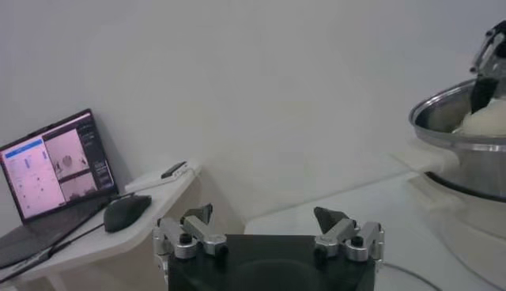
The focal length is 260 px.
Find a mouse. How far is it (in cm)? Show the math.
Pixel: (123, 212)
Opposite edges: (104, 222), (151, 199)
Apparent size = √((151 - 104)² + (222 - 199)²) = 52 px
Actual size ≈ 9.2 cm
Depth = focal length × actual size / apparent size = 260 × 9.2 / 52 = 46.0 cm
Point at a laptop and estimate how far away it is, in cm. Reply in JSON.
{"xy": [55, 164], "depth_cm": 74.2}
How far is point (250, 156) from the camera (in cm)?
69.9
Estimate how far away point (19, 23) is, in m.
0.679
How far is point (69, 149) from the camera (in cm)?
72.8
